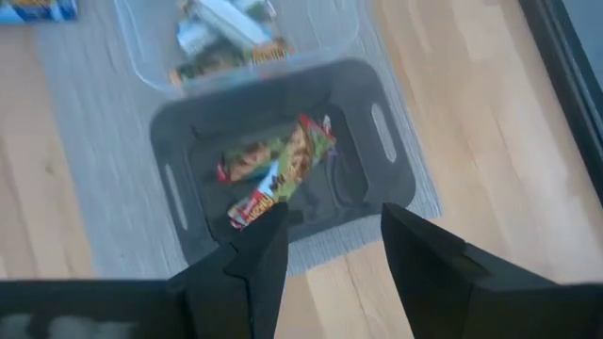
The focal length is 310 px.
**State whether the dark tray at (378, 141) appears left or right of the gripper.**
Right.

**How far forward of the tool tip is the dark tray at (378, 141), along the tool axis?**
~18.8 cm.

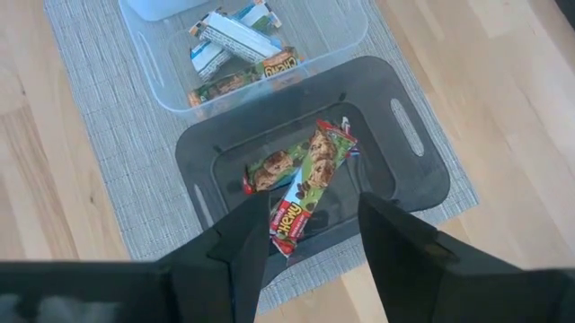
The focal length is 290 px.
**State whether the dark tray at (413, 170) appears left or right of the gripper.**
Right.

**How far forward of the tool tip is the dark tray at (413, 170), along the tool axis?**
~15.4 cm.

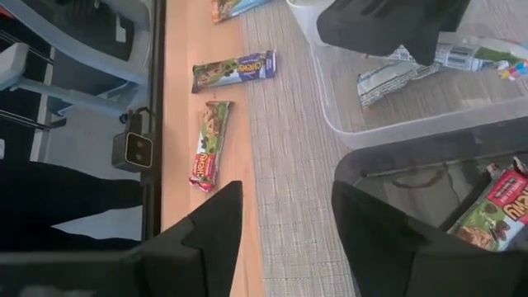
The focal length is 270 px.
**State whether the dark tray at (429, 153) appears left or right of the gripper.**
Right.

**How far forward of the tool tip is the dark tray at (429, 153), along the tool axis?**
~11.5 cm.

